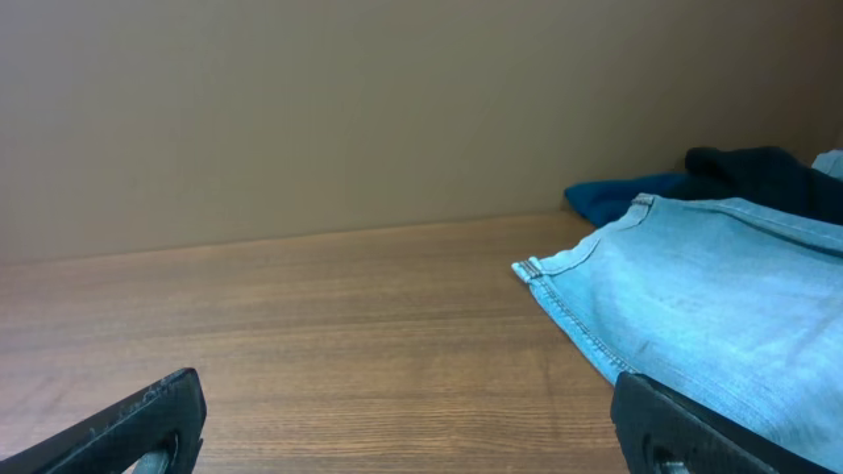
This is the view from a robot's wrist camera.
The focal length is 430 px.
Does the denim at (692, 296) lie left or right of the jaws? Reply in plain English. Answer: Relative to the end effector, the denim at (692, 296) falls on the right.
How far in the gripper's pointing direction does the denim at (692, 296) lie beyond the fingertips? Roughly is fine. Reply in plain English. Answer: The denim at (692, 296) lies ahead of the gripper tips, along the gripper axis, by 23 cm.
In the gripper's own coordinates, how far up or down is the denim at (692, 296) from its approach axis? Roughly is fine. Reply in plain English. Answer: The gripper's vertical error to the denim at (692, 296), expressed in its own frame, is 12 cm down.
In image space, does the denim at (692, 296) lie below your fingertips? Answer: No.
